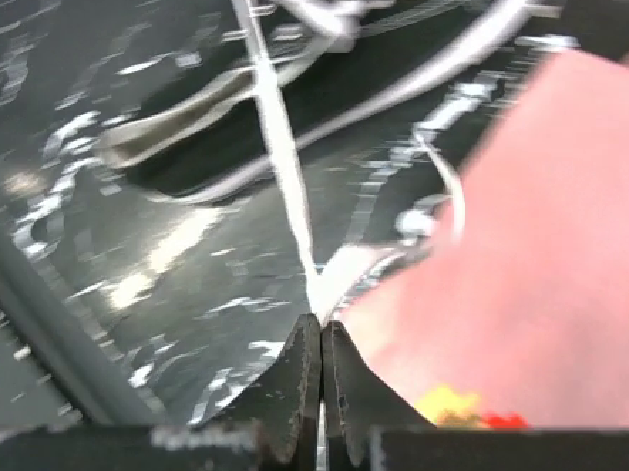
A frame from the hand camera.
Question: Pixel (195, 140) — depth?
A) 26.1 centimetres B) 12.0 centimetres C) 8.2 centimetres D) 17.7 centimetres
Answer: A

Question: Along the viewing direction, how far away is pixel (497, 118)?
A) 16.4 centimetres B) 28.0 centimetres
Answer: B

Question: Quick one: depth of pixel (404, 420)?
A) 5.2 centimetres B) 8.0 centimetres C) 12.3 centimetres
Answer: B

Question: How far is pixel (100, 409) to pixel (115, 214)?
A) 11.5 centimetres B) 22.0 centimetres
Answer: A

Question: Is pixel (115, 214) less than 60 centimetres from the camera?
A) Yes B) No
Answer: A

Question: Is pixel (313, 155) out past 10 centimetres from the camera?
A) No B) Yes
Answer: B

